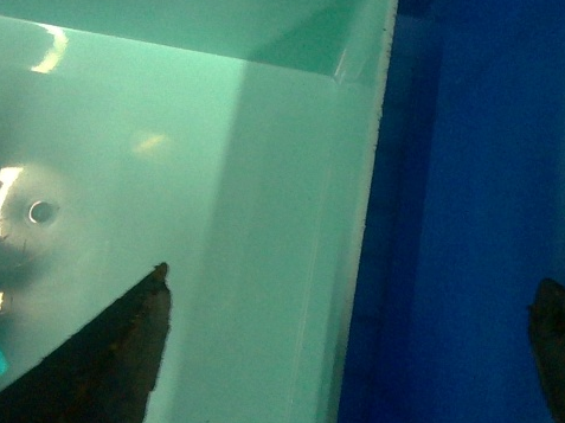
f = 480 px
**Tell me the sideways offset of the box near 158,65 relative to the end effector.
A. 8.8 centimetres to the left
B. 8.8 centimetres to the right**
A

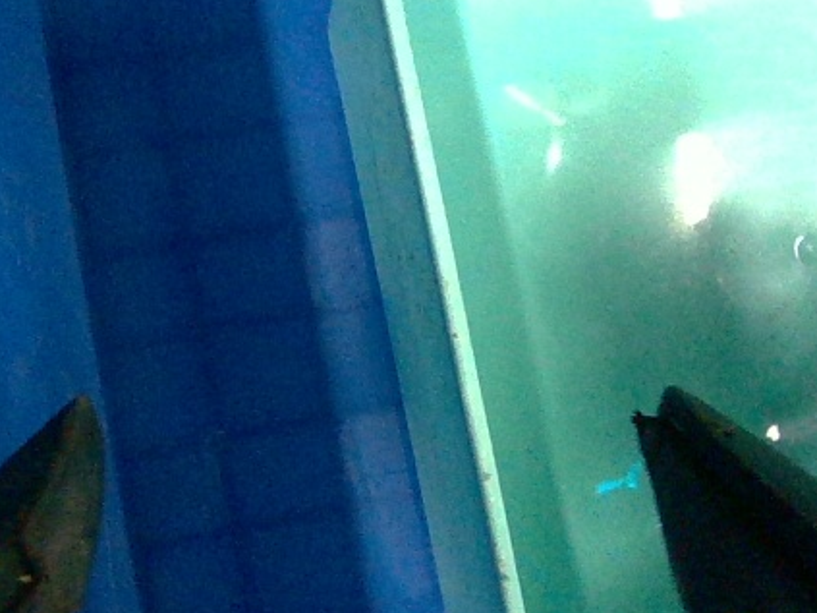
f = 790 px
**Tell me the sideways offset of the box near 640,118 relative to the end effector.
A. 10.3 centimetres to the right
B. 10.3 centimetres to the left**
A

